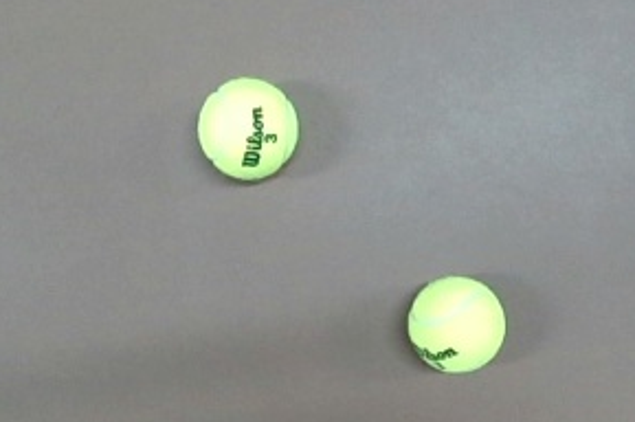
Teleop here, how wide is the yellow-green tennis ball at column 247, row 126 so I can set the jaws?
2.6 in

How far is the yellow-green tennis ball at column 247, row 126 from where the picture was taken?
22.2 in

